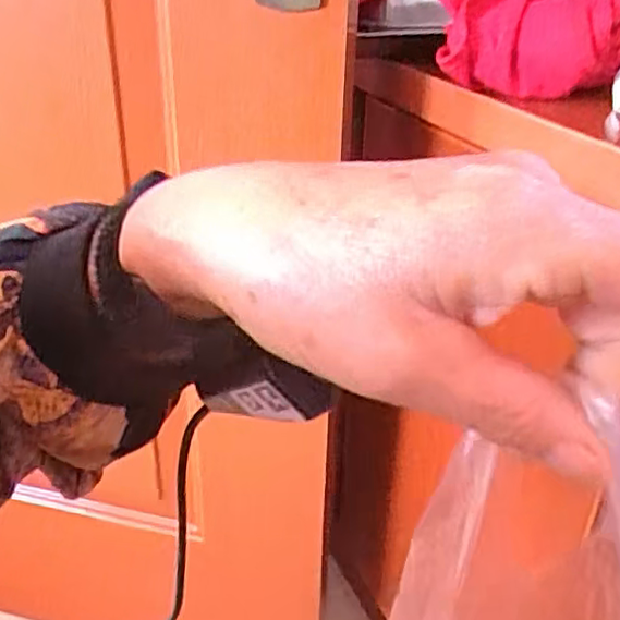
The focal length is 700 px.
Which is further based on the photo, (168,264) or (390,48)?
(390,48)

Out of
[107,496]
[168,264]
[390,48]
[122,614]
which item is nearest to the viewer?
[168,264]

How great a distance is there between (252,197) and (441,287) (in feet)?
0.194

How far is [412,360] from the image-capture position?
7.03 inches

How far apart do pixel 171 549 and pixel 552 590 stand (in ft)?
2.173

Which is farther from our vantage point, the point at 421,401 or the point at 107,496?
the point at 107,496

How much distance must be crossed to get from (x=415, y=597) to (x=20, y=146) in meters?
0.667

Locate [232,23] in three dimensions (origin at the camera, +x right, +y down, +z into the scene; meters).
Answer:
(-0.070, -0.260, 0.634)

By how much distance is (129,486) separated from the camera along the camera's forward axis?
0.800 meters

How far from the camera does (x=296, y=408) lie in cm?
25.3

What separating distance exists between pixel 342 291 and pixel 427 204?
0.030 m

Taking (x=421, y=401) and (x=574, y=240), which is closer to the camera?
(x=574, y=240)

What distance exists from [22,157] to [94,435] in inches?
20.66

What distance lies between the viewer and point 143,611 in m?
0.909

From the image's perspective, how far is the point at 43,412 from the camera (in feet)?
0.956

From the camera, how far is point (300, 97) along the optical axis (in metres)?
0.665

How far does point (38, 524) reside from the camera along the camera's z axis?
2.862 feet

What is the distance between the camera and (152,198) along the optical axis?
0.235m

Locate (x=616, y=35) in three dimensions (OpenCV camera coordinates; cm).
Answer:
(21.9, -19.6, 49.2)

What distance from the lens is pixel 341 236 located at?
17.8cm

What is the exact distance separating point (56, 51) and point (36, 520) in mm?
553

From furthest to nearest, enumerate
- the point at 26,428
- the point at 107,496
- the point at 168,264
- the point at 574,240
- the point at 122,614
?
the point at 122,614
the point at 107,496
the point at 26,428
the point at 168,264
the point at 574,240

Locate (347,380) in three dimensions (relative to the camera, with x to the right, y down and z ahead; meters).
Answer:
(0.010, 0.019, 0.185)
